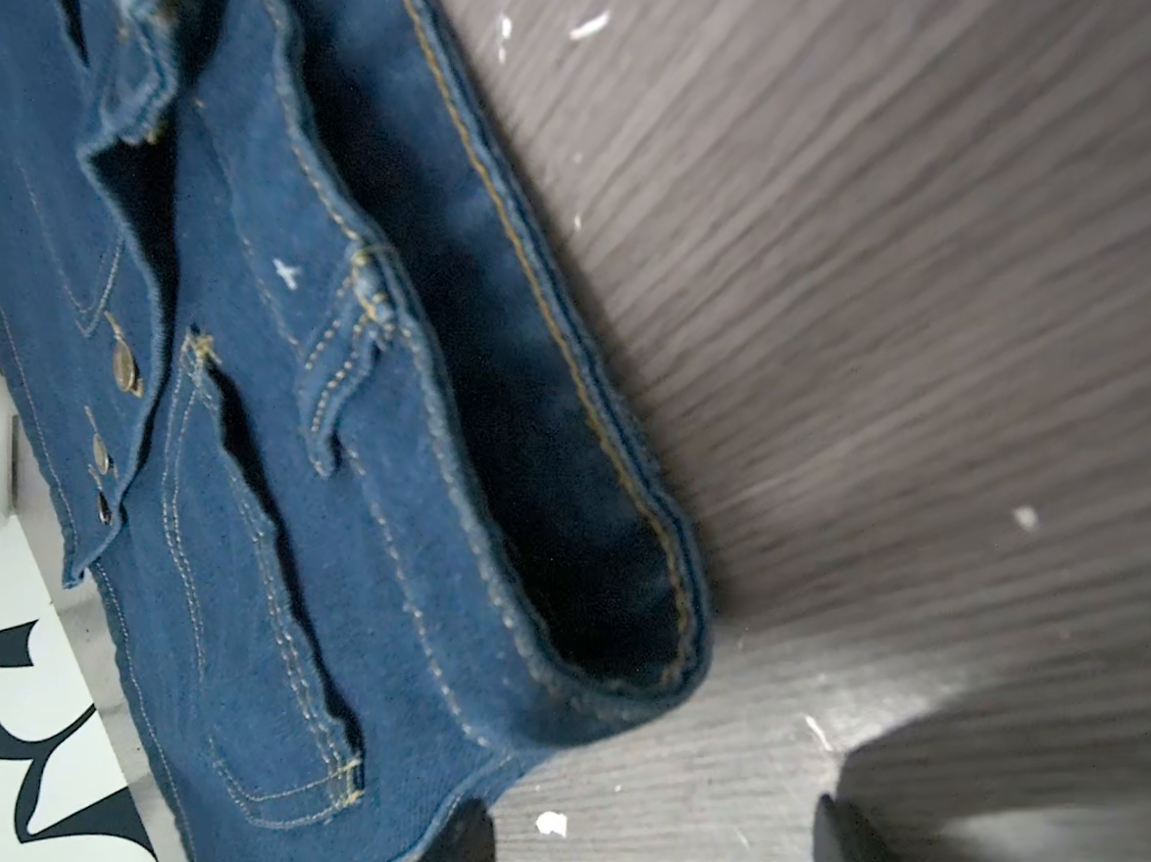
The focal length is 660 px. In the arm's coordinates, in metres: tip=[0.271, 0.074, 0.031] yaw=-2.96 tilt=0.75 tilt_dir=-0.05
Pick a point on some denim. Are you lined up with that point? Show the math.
Denim: pixel (204, 251)
Spot straight below the gripper: (722, 761)
Gap right in the picture ≈ -0.135 m
Gap up in the picture ≈ 0.073 m
Picture right, in the arm's axes = (cos(yaw), sin(yaw)) = (cos(-2.96), sin(-2.96)) = (-0.984, -0.181)
Picture up, in the arm's axes = (-sin(yaw), cos(yaw)) = (0.181, -0.984)
Move = gap right · picture right + gap up · picture up = -0.135 · (-0.984, -0.181) + 0.073 · (0.181, -0.984) = (0.146, -0.047) m
Goal = tip + move = (0.271, 0.074) + (0.146, -0.047) = (0.417, 0.027) m
Distance to move = √(0.146² + (-0.047)²) = 0.153 m
Lined up (within 0.02 m)? 0.153 ≥ 0.02, so no
